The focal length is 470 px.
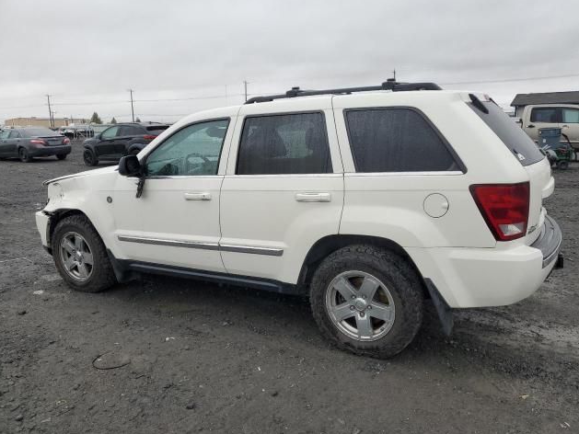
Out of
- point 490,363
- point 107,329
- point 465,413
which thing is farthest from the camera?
point 107,329

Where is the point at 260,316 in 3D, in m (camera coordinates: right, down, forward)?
(-0.25, 0.88, 4.16)

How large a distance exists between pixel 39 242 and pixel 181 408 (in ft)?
16.8

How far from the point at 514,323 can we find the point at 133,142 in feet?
47.8

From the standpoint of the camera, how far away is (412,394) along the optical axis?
2.96 metres

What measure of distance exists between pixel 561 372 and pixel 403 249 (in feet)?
4.38

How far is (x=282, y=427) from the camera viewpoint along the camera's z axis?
8.75 ft

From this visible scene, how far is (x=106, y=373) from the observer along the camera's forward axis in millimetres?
3244

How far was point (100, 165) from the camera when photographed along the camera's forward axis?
1860cm

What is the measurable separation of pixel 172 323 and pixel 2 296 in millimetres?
1967

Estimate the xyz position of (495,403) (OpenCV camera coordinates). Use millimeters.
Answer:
(1241, 1121, 2834)

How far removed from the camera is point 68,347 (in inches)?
143

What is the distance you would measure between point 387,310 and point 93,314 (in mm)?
2673

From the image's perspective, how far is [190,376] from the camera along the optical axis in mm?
3199

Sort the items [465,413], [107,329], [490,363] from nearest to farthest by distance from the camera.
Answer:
[465,413] → [490,363] → [107,329]

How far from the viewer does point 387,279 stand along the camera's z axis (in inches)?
125

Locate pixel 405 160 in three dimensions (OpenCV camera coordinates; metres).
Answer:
(0.77, -0.38, 3.15)

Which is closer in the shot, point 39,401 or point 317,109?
point 39,401

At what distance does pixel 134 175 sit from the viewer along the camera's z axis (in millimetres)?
4192

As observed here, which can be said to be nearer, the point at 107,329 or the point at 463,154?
the point at 463,154

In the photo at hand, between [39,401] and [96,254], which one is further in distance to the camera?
[96,254]

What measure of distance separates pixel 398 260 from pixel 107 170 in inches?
116

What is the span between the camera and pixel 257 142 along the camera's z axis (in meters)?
3.74
